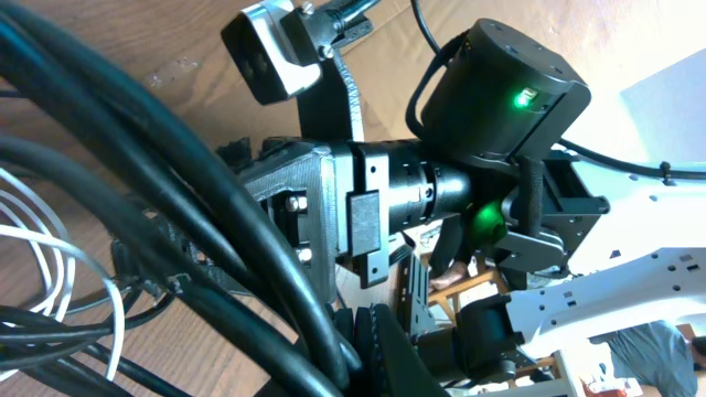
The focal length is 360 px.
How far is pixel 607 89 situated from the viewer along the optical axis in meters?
0.782

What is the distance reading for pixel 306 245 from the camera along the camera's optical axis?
0.138 m

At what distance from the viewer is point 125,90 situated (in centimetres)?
5.8

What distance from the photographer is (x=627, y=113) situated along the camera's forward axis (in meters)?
2.734

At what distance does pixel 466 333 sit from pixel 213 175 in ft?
1.401

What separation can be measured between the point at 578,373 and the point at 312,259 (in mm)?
1832

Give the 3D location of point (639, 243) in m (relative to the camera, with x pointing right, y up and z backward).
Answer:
(0.194, -0.030, -0.242)

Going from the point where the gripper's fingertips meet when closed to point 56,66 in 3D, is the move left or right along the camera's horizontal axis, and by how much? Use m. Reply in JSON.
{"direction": "left", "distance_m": 0.046}

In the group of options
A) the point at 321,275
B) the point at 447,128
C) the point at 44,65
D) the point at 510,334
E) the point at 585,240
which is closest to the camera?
the point at 44,65

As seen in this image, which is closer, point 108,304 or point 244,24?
point 244,24

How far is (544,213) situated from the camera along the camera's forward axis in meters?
0.208

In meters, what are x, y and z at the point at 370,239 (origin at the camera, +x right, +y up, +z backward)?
(0.006, -0.017, -0.149)

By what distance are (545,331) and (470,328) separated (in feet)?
0.270

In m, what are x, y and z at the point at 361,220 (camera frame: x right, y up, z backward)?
(0.002, -0.009, -0.146)

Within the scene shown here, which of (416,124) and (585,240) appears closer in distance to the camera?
(416,124)

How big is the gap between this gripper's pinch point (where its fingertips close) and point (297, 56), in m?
0.119

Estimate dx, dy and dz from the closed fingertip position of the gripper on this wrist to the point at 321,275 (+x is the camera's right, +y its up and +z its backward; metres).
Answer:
(-0.012, 0.004, -0.045)

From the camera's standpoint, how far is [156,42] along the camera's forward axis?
1.233ft

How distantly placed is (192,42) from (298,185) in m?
0.390

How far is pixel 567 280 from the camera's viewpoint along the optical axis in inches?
14.79

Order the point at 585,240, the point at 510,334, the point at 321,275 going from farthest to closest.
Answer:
the point at 510,334 → the point at 585,240 → the point at 321,275

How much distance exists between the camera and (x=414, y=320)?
0.503 m

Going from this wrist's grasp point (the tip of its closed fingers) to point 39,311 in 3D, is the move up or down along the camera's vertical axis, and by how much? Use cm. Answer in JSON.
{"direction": "down", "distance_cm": 3.1}

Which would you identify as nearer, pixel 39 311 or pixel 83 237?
pixel 39 311

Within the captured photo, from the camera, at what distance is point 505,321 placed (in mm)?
397

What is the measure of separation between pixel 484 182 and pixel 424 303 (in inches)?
15.08
